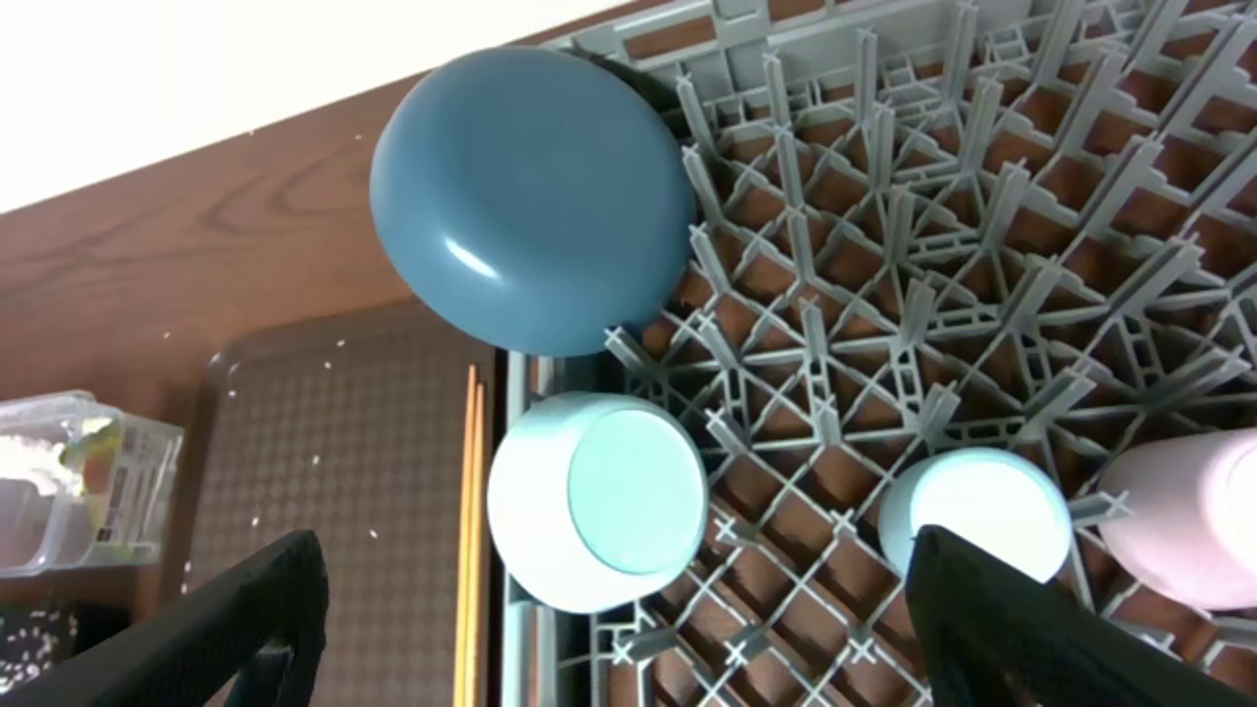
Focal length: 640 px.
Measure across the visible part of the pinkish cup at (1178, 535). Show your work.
Actual span ≈ 7.1 cm
Edge pixels: (1178, 438), (1178, 599)
Span in pixels = 599 - 438 = 161 px
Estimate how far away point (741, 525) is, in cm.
36.5
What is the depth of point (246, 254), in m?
0.61
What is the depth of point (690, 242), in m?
0.39
